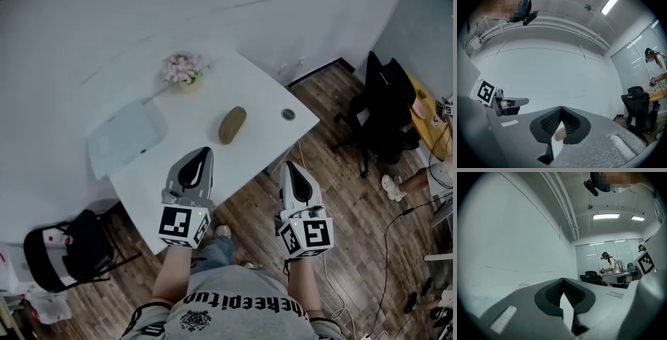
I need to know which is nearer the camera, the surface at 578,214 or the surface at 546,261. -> The surface at 546,261.
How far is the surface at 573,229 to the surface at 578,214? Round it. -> 0.9 meters.
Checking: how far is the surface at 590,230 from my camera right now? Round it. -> 2.4 meters.
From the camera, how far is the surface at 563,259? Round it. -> 1.6 meters.
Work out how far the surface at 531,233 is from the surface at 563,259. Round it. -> 1.2 meters.
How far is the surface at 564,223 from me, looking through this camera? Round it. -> 2.1 meters.
